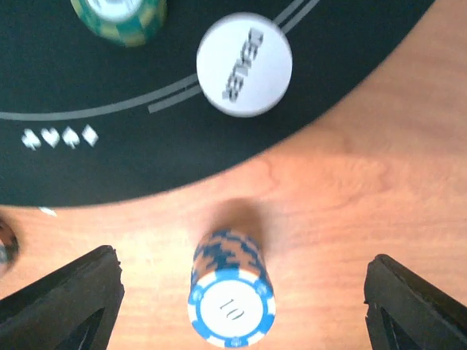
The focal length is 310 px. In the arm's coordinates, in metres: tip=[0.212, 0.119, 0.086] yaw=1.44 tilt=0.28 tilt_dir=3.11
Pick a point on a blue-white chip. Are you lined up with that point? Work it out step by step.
Blue-white chip: at (231, 302)
Spot straight below the gripper: (250, 196)
Error right in the image ≈ -0.007 m
Error up in the image ≈ -0.037 m
Image right, in the arm's axes = (cos(yaw), sin(yaw)) = (cos(1.44), sin(1.44)) = (0.130, 0.991)
Image up, in the arm's axes = (-sin(yaw), cos(yaw)) = (-0.991, 0.130)
Move = error right × image right + error up × image up = -0.007 × (0.130, 0.991) + (-0.037) × (-0.991, 0.130) = (0.036, -0.012) m
Target = tip + move = (0.212, 0.119) + (0.036, -0.012) = (0.248, 0.107) m
Length of the move = √(0.036² + (-0.012)²) = 0.038 m
Lined up (within 0.02 m)? 0.038 ≥ 0.02, so no
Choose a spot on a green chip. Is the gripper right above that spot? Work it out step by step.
Green chip: at (118, 1)
Spot straight below the gripper: (250, 196)
Error right in the image ≈ -0.057 m
Error up in the image ≈ 0.093 m
Image right, in the arm's axes = (cos(yaw), sin(yaw)) = (cos(1.44), sin(1.44)) = (0.130, 0.991)
Image up, in the arm's axes = (-sin(yaw), cos(yaw)) = (-0.991, 0.130)
Move = error right × image right + error up × image up = -0.057 × (0.130, 0.991) + 0.093 × (-0.991, 0.130) = (-0.100, -0.044) m
Target = tip + move = (0.212, 0.119) + (-0.100, -0.044) = (0.112, 0.075) m
Length of the move = √((-0.100)² + (-0.044)²) = 0.109 m
Lined up (within 0.02 m)? 0.109 ≥ 0.02, so no
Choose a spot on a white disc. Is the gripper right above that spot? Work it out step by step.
White disc: at (244, 61)
Spot straight below the gripper: (250, 196)
Error right in the image ≈ -0.003 m
Error up in the image ≈ 0.070 m
Image right, in the arm's axes = (cos(yaw), sin(yaw)) = (cos(1.44), sin(1.44)) = (0.130, 0.991)
Image up, in the arm's axes = (-sin(yaw), cos(yaw)) = (-0.991, 0.130)
Move = error right × image right + error up × image up = -0.003 × (0.130, 0.991) + 0.070 × (-0.991, 0.130) = (-0.070, 0.006) m
Target = tip + move = (0.212, 0.119) + (-0.070, 0.006) = (0.142, 0.125) m
Length of the move = √((-0.070)² + 0.006²) = 0.070 m
Lined up (within 0.02 m)? 0.070 ≥ 0.02, so no
